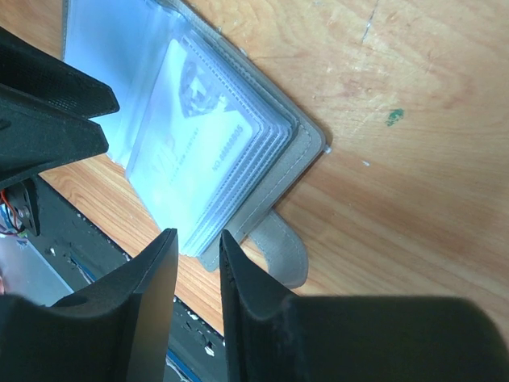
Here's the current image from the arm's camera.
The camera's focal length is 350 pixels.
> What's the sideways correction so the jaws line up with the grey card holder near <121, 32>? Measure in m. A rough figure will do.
left: 0.04
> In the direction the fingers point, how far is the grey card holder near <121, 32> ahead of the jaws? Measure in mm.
78
